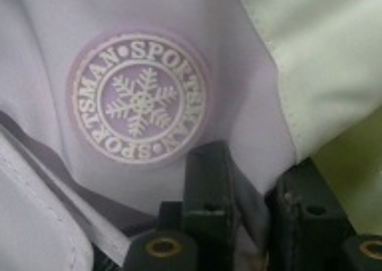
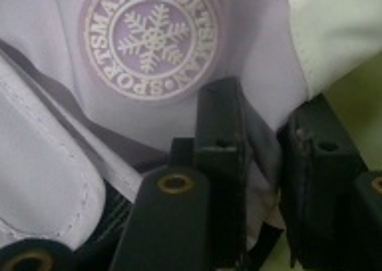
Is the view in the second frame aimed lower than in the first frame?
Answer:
yes
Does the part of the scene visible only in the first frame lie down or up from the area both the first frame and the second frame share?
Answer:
up
